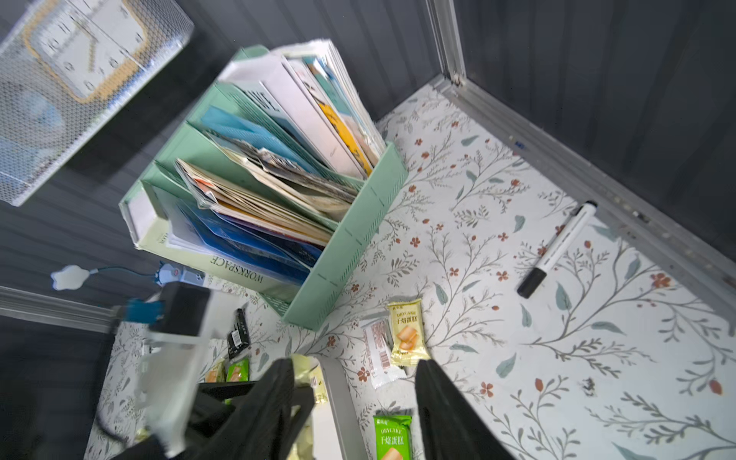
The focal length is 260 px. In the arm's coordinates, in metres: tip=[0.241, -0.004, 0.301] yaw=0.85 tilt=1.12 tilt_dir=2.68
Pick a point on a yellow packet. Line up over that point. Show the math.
Yellow packet: at (410, 352)
Going straight down, the gripper lands at: (474, 399)
Error right in the image ≈ -0.069 m
Error up in the image ≈ 0.053 m
Image right, in the arm's axes = (cos(yaw), sin(yaw)) = (cos(0.85), sin(0.85)) = (0.660, 0.751)
Image up, in the arm's axes = (-sin(yaw), cos(yaw)) = (-0.751, 0.660)
Move = error right × image right + error up × image up = -0.069 × (0.660, 0.751) + 0.053 × (-0.751, 0.660) = (-0.085, -0.017) m
Goal = tip + move = (0.241, -0.004) + (-0.085, -0.017) = (0.156, -0.021) m
Length of the move = √((-0.085)² + (-0.017)²) = 0.087 m
Lined up to begin with (within 0.02 m)? 0.087 ≥ 0.02, so no
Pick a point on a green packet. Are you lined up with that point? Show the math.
Green packet: at (395, 425)
Going straight down, the gripper lands at: (474, 399)
Error right in the image ≈ -0.099 m
Error up in the image ≈ -0.025 m
Image right, in the arm's axes = (cos(yaw), sin(yaw)) = (cos(0.85), sin(0.85)) = (0.660, 0.751)
Image up, in the arm's axes = (-sin(yaw), cos(yaw)) = (-0.751, 0.660)
Move = error right × image right + error up × image up = -0.099 × (0.660, 0.751) + (-0.025) × (-0.751, 0.660) = (-0.047, -0.091) m
Goal = tip + move = (0.241, -0.004) + (-0.047, -0.091) = (0.194, -0.095) m
Length of the move = √((-0.047)² + (-0.091)²) = 0.102 m
Lined up (within 0.02 m)? 0.102 ≥ 0.02, so no
